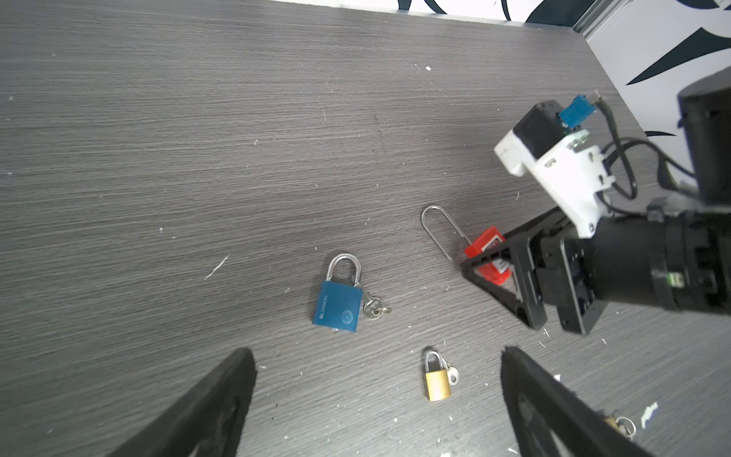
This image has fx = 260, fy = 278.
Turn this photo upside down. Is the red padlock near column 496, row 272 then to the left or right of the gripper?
left
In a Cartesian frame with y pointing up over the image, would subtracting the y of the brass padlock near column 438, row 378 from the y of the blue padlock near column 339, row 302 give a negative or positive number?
positive
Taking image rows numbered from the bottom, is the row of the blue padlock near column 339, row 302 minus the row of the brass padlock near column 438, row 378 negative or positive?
positive
